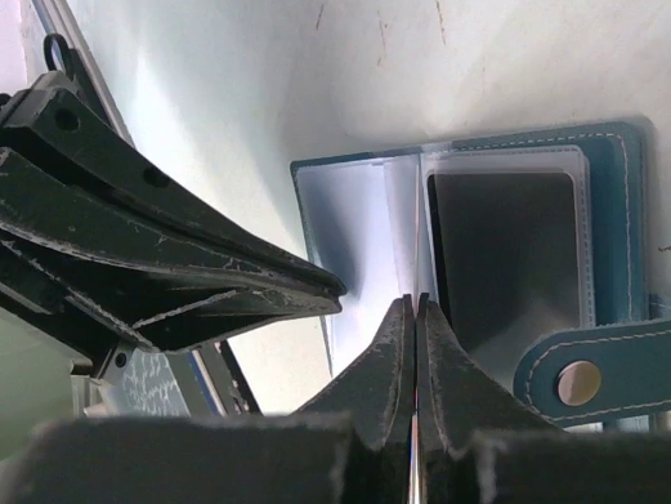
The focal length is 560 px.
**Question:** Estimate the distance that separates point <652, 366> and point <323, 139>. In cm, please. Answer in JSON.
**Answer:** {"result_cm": 15.9}

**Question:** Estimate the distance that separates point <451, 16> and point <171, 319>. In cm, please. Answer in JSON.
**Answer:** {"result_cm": 16.0}

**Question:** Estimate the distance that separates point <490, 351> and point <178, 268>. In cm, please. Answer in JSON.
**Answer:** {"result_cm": 10.9}

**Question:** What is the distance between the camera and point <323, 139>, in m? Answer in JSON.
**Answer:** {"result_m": 0.233}

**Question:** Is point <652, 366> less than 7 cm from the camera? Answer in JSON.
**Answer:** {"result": false}

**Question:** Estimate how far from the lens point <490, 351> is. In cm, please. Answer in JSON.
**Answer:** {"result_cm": 16.3}

